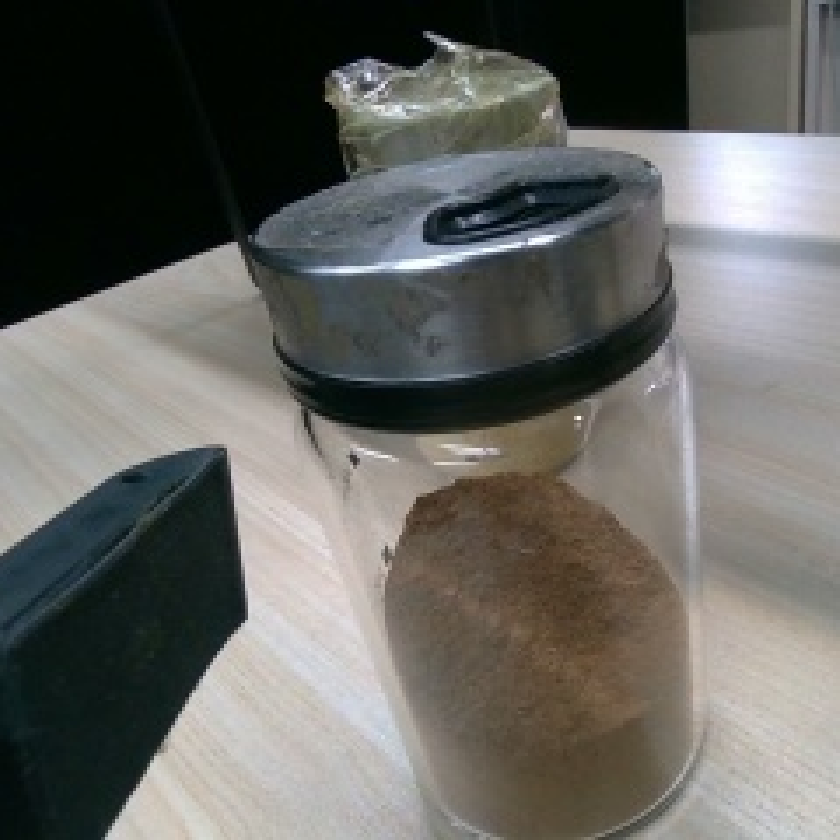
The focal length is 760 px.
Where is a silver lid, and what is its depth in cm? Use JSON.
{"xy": [463, 264], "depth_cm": 8.0}
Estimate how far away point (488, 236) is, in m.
0.084
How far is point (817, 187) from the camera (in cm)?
42.4
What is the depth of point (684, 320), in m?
0.307
